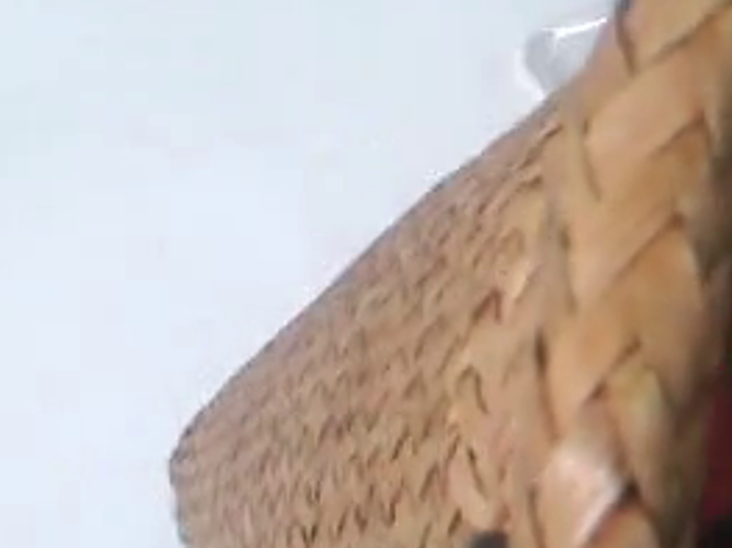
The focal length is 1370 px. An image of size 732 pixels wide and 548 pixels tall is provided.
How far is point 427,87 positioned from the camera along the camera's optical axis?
2.016 feet

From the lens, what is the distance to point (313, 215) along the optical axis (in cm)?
57.1

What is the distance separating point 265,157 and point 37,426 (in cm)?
14.8

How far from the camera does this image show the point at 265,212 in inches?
22.54

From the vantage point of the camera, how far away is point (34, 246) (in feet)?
1.86

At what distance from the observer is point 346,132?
59.8cm

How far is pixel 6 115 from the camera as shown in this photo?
23.92 inches

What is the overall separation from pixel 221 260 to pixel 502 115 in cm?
14.0

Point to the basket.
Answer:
[379, 465]

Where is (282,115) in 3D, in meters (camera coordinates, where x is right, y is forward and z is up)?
(-0.036, 0.605, 0.068)

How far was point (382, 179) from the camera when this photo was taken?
581 mm

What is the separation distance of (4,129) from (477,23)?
212mm

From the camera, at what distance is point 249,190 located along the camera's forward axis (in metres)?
0.58

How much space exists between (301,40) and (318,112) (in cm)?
4.7

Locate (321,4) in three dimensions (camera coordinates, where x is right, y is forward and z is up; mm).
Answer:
(-21, 650, 126)
